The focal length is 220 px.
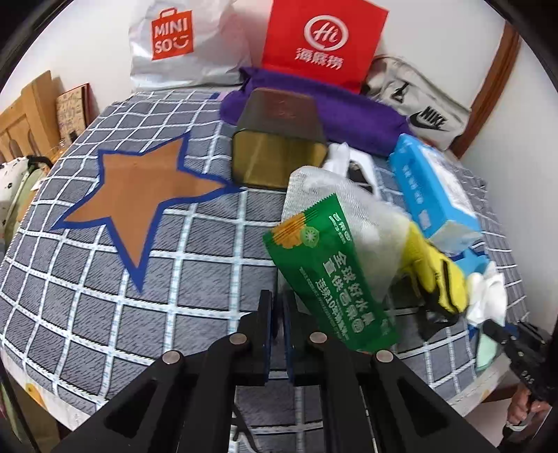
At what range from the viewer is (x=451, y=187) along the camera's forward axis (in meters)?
0.193

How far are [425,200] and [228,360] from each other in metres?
0.249

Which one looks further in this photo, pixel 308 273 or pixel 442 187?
pixel 442 187

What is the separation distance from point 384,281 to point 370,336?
3.8 centimetres

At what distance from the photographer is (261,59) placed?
1.103 feet

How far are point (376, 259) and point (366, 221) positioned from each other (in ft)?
0.080

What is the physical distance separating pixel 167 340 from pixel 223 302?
4.8cm

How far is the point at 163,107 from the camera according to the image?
26.2cm

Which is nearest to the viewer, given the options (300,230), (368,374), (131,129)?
(368,374)

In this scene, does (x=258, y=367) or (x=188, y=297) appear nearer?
(x=258, y=367)

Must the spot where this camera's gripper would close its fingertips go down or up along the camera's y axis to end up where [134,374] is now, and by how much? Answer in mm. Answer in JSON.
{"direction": "down", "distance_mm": 52}

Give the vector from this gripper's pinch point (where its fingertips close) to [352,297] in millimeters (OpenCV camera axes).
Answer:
(45, -3, -15)

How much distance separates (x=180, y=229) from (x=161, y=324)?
0.076 meters

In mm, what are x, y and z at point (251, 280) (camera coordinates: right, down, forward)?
(-17, 27, 150)

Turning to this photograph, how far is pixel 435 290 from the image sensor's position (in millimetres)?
123

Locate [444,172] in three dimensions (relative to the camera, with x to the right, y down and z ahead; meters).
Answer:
(0.224, -0.092, 0.208)

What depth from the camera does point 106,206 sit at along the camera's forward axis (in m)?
0.157

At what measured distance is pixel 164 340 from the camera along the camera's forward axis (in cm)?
11.7

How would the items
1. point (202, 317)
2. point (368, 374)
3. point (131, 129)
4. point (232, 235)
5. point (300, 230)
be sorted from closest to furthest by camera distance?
point (368, 374) → point (300, 230) → point (202, 317) → point (232, 235) → point (131, 129)

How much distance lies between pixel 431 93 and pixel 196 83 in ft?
1.768

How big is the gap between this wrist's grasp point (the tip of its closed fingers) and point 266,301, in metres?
0.025

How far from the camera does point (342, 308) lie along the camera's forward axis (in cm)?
11.6

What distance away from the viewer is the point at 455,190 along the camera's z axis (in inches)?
7.59

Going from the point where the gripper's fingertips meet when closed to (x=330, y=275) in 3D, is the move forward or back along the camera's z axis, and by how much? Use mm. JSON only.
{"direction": "back", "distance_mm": 20}

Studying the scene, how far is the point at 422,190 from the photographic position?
0.673 feet

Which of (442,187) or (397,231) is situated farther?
(442,187)

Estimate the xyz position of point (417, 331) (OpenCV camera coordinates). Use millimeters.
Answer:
(130, 82, 153)
